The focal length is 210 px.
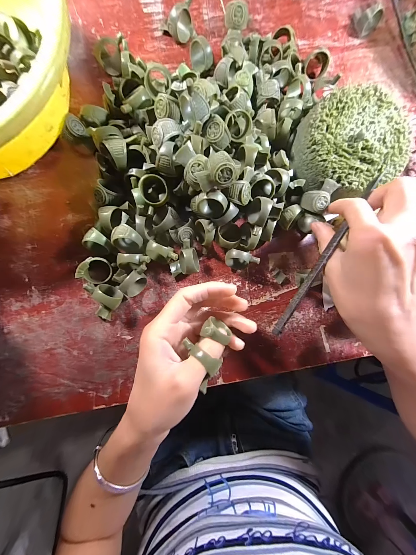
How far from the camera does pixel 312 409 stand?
39.22 inches

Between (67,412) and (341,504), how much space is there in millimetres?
1350

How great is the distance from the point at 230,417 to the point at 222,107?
1.260 ft

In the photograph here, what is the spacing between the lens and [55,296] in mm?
203

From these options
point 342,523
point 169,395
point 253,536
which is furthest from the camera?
point 342,523

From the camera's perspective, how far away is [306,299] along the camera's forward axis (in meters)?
0.226

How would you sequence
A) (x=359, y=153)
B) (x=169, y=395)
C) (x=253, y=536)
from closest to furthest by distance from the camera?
1. (x=169, y=395)
2. (x=253, y=536)
3. (x=359, y=153)

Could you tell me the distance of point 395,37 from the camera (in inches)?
10.11

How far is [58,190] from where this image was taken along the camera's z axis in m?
0.210

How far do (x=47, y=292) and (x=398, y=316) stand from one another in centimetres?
29.5

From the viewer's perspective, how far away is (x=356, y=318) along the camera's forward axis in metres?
0.160

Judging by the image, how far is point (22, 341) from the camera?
19.3 cm

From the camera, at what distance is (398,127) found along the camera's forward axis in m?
0.197

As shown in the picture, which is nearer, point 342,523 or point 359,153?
point 359,153

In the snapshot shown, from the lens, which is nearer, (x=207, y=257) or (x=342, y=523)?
(x=207, y=257)

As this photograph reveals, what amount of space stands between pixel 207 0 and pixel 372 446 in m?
1.388

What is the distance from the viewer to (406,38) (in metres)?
0.251

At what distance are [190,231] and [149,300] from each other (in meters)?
0.080

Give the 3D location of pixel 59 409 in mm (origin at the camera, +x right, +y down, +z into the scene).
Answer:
(-137, 122, 192)

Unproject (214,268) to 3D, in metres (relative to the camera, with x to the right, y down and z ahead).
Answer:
(0.007, -0.009, 0.219)

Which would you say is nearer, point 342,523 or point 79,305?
point 79,305

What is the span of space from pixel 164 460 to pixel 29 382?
0.235m

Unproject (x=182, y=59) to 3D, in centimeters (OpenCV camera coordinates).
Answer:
(-2.9, -24.4, 23.4)
